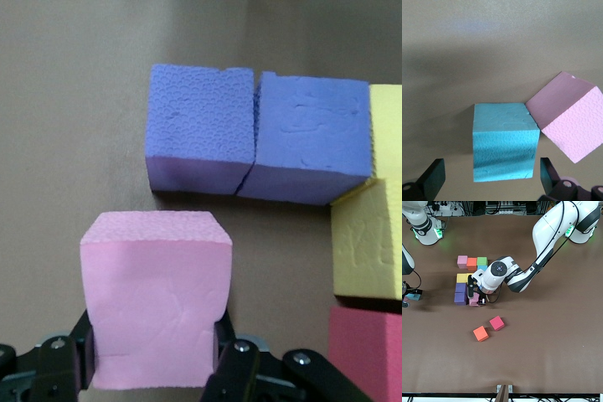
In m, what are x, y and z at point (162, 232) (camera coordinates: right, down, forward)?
(-0.016, 0.013, 0.131)

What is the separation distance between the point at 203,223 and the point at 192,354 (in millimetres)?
56

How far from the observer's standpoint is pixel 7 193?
222mm

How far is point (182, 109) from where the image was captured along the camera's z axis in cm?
17.9

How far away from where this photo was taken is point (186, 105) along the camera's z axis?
0.589 feet

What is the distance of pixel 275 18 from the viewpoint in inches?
10.79

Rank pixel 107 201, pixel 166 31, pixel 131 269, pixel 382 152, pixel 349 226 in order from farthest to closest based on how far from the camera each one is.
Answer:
pixel 166 31 > pixel 107 201 > pixel 349 226 > pixel 382 152 > pixel 131 269

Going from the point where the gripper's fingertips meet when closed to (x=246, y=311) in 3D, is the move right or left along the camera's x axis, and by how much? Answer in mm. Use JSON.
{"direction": "right", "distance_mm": 51}

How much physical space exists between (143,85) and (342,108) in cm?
14.5

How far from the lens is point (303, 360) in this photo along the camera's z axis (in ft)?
0.351

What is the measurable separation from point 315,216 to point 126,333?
0.156 m

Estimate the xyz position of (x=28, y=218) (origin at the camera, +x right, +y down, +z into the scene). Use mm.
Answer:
(-121, 12, 219)

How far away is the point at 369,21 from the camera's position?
0.912ft

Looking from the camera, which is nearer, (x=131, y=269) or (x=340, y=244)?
(x=131, y=269)

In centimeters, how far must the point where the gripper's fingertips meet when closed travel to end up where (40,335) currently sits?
9.2

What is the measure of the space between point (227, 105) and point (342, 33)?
16.0 cm

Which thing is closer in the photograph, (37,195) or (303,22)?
(37,195)

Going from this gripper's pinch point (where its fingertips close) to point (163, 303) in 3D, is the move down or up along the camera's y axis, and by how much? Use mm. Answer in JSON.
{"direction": "up", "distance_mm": 24}

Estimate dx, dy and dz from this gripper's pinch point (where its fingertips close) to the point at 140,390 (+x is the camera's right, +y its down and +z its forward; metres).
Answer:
(-0.016, 0.053, 0.033)

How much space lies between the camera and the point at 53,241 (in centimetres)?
21.6

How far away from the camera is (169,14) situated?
27.0 cm

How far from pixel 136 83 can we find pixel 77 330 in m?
0.191

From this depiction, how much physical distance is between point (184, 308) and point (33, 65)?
233 mm

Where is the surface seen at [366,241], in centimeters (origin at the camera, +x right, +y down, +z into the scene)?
(9.1, 2.3, 18.5)

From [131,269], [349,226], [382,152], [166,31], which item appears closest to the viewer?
[131,269]

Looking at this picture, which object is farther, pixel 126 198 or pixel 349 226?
pixel 126 198

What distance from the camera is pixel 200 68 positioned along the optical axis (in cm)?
18.7
